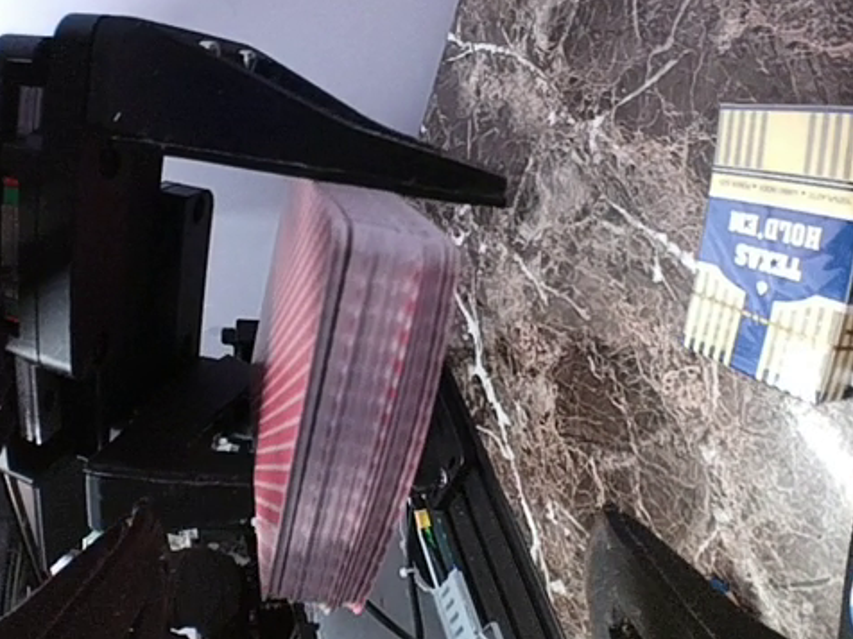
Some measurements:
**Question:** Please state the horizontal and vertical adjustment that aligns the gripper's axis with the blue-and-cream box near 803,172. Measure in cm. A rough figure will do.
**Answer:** right 13 centimeters; up 4 centimeters

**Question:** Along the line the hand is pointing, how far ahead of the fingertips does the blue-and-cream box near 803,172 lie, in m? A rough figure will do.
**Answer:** approx. 0.09 meters

